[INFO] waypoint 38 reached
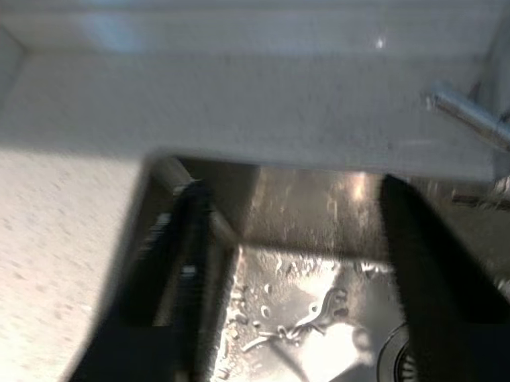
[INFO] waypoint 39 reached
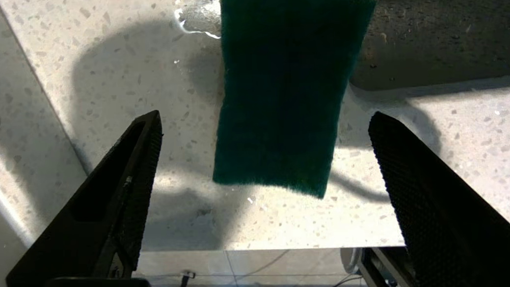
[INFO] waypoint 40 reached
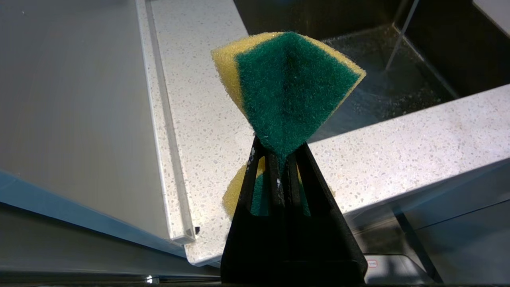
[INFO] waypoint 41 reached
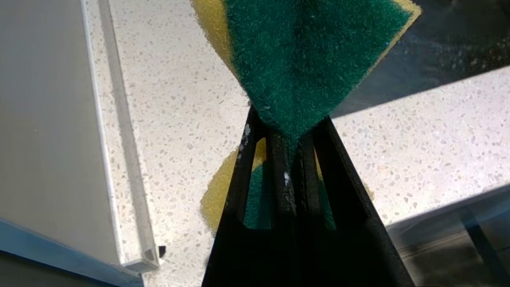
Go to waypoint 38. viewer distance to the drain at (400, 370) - 48 centimeters
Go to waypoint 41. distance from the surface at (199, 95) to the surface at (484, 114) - 25 centimeters
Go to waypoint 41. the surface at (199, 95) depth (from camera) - 35 centimeters
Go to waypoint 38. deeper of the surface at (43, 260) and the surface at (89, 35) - the surface at (89, 35)
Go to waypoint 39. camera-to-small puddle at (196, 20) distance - 14 centimeters
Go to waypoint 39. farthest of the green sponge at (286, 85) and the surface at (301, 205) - the surface at (301, 205)
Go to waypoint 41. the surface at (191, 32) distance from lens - 39 centimeters
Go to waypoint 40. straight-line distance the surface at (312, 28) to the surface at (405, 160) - 45 centimeters
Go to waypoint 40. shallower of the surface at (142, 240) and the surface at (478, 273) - the surface at (142, 240)
